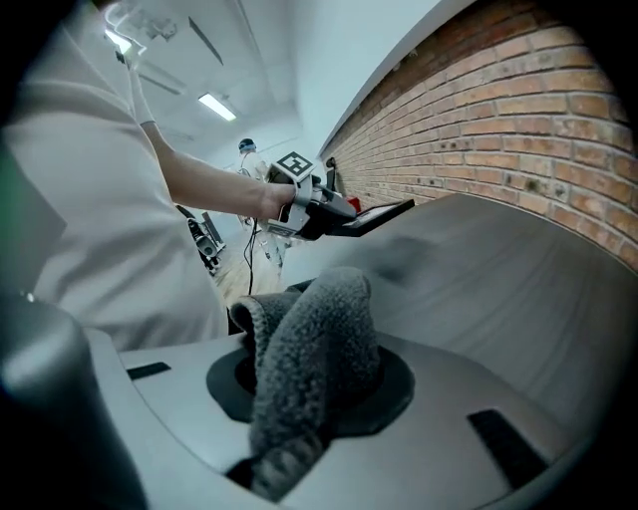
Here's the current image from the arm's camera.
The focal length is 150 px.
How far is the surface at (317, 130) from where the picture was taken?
2.19 m.
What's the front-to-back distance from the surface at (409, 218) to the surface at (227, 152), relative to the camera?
2.87 m.
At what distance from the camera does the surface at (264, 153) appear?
3.50 m.
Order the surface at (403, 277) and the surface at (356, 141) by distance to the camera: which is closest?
The surface at (403, 277).
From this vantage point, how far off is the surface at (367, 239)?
0.44 m.
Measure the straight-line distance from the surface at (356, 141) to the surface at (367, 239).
1.49 m.
